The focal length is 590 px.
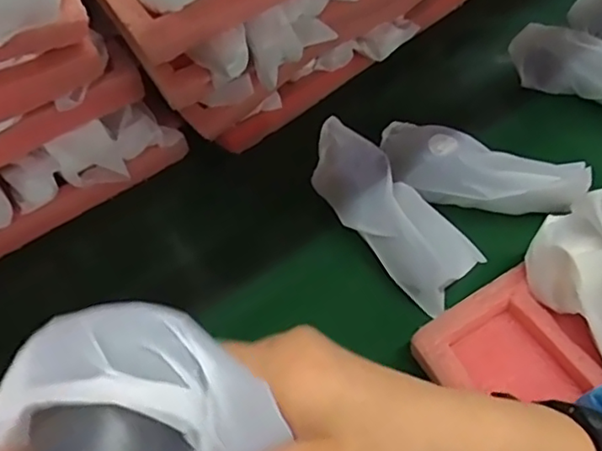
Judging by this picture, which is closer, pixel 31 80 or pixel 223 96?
pixel 31 80

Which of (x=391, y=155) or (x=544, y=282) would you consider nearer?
(x=544, y=282)

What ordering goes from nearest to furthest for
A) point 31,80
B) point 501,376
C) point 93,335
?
point 93,335, point 501,376, point 31,80

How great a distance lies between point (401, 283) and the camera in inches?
20.33

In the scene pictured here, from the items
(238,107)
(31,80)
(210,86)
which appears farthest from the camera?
(238,107)

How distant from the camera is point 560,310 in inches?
17.93

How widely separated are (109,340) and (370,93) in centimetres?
66.4

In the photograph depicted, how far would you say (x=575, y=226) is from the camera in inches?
18.15

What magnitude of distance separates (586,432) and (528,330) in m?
0.168

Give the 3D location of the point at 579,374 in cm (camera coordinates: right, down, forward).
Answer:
(21.0, 11.3, 43.2)

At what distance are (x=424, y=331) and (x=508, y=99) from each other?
0.388 meters

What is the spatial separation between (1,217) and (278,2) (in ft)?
1.052

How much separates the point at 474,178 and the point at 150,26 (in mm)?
307

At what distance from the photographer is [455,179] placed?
1.778ft

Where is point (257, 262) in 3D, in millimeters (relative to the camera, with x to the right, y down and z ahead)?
(-59, 50, 820)

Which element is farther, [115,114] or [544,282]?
[115,114]

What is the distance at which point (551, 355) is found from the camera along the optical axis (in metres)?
0.450

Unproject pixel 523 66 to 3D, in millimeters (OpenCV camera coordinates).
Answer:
(254, -181, 660)

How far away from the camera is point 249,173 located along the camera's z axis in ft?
2.566

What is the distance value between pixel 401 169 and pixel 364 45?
0.647 feet

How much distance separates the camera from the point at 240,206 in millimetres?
797

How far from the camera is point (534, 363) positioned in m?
0.452

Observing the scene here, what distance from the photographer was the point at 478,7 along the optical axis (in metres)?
0.828
